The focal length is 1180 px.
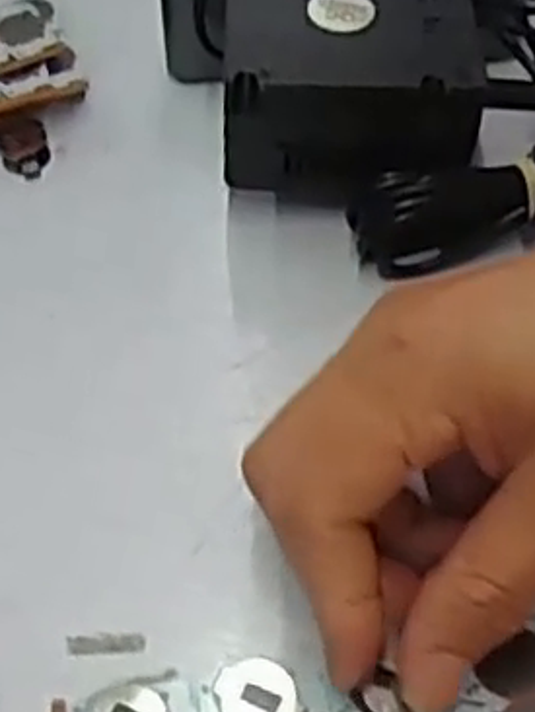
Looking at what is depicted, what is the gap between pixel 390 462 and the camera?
256mm

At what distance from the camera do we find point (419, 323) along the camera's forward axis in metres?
0.26

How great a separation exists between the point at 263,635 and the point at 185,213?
14.7cm

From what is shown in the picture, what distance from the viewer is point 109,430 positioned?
33.3 centimetres

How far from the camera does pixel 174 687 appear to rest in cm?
28.5

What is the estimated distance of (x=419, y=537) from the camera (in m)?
0.30

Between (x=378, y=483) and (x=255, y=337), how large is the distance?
0.333 ft

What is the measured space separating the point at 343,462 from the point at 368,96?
124 millimetres

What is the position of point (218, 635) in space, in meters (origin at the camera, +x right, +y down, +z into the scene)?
(-0.012, 0.067, 0.294)

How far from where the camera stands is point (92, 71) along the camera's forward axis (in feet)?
1.38

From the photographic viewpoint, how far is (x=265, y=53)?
13.24 inches

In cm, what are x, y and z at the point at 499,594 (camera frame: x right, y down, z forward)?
(5.0, 5.1, 26.4)

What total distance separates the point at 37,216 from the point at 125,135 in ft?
0.15

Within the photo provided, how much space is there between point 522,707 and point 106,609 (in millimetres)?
102

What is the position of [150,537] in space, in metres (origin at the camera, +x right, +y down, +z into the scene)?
(-0.031, 0.047, 0.313)

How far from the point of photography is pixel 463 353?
0.835 ft

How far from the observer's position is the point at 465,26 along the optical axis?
350 millimetres
